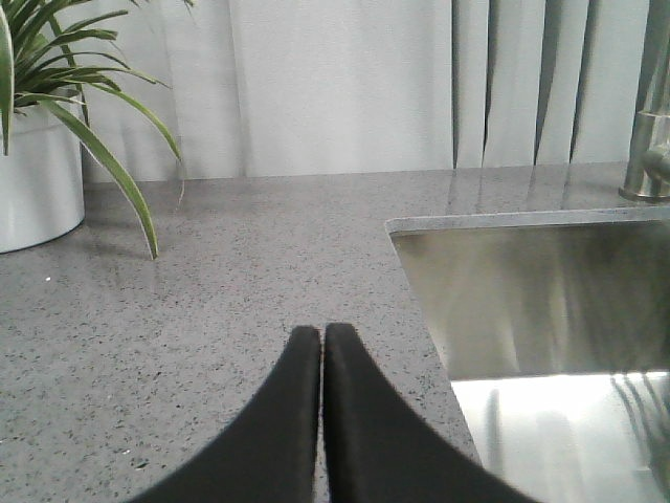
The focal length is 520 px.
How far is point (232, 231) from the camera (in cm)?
52.4
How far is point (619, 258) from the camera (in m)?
0.56
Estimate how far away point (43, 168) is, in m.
0.48
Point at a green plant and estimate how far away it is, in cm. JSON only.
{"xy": [43, 73], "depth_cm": 48.6}
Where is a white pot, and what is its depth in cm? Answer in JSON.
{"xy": [40, 173], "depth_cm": 47.6}
